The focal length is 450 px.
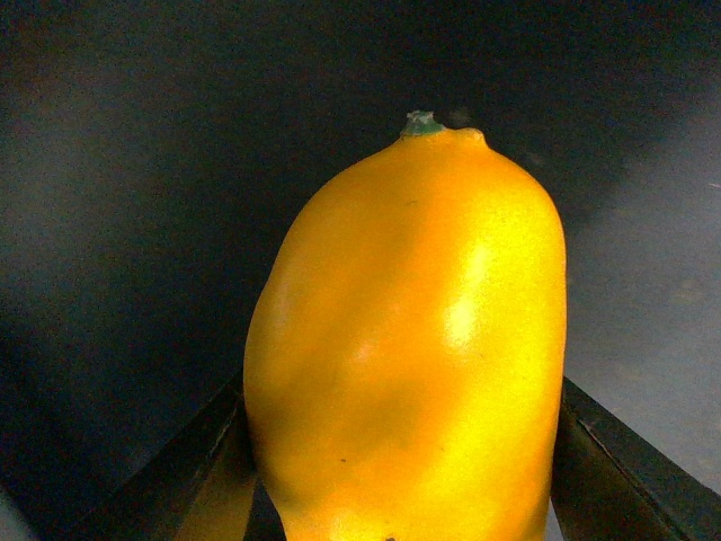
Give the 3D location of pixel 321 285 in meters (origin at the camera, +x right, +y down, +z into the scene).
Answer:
(-0.006, 0.002, 0.071)

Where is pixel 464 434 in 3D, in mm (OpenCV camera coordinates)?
(15, 23, 66)

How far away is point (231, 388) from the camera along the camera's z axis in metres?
0.081

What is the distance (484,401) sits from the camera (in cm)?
6.7

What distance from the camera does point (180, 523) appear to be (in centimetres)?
6.1

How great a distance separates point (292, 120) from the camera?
9.28 inches

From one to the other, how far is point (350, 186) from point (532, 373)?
0.138 ft

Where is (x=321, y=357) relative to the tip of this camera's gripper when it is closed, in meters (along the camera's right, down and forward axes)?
(-0.014, -0.010, -0.031)

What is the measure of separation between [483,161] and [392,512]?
0.188 feet

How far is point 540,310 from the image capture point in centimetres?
7.1

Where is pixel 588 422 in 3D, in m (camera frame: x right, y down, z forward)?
(0.038, 0.024, 0.074)

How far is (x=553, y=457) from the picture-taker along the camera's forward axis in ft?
0.267

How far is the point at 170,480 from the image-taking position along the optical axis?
0.065 m

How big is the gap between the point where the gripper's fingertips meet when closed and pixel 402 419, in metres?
0.034

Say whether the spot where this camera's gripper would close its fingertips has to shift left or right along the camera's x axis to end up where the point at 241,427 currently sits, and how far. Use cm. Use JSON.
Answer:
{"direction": "left", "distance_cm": 2.8}

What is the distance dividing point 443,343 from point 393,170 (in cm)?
2.9

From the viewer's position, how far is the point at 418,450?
0.066 m

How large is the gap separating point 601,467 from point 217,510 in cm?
6.0

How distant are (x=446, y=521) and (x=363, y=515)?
0.042 ft

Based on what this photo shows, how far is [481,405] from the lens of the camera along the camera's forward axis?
0.218 feet
